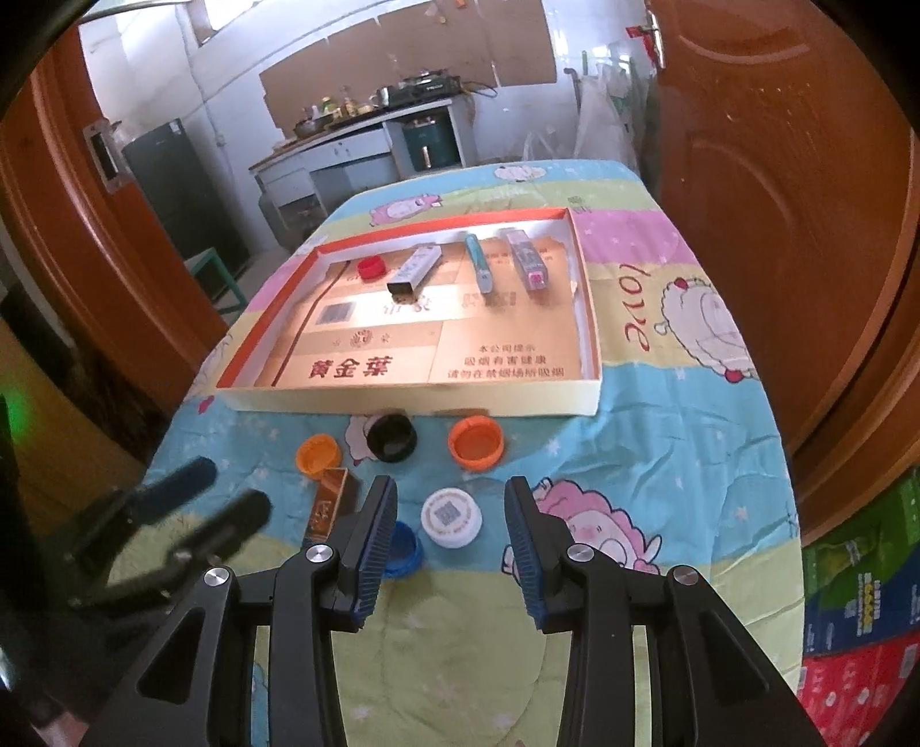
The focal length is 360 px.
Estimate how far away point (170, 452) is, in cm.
27.3
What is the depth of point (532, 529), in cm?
8.9
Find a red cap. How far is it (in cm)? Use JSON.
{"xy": [372, 268], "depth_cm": 35.3}
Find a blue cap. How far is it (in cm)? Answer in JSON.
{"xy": [403, 558], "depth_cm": 16.5}
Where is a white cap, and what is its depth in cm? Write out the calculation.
Position in the image: (452, 517)
Edge pixels: (427, 534), (475, 502)
Span in pixels = sqrt((475 - 427)**2 + (534 - 502)**2) = 58 px
Real span ~ 2.9 cm
Distance from the camera = focal length * real span / span in pixels = 360 * 2.9 / 58 = 18.0 cm
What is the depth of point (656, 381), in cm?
20.4
